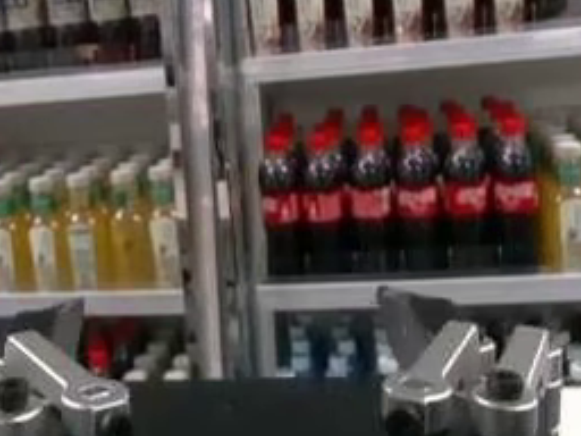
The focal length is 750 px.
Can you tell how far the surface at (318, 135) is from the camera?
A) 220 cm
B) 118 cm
B
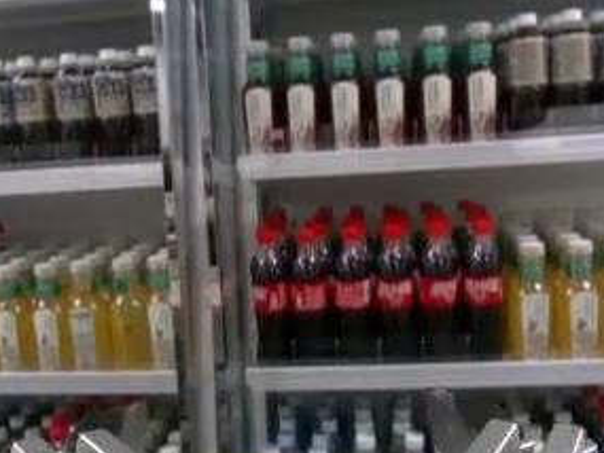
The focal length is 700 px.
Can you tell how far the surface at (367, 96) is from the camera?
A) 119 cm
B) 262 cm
A
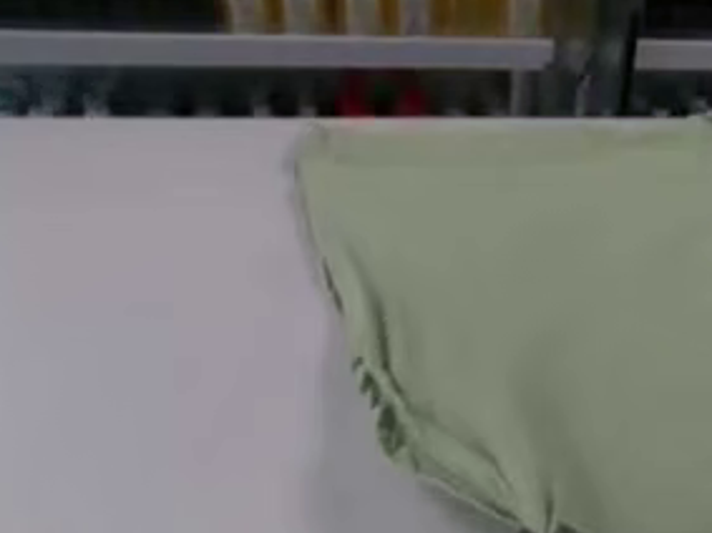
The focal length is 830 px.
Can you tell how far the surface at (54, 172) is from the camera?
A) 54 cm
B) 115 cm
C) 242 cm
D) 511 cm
A
